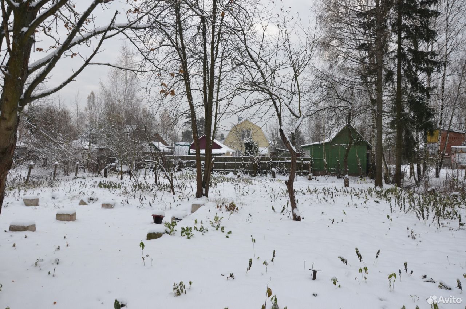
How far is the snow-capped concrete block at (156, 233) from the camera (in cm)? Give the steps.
Edges: (146, 235), (165, 230)
Real span ≈ 37.1 cm
Span in pixels = √((165 - 146)² + (235 - 230)²) = 20 px
Focal length ≈ 240 px
Depth = focal length · real span / span in pixels = 240 · 37.1 / 20 = 445.2 cm
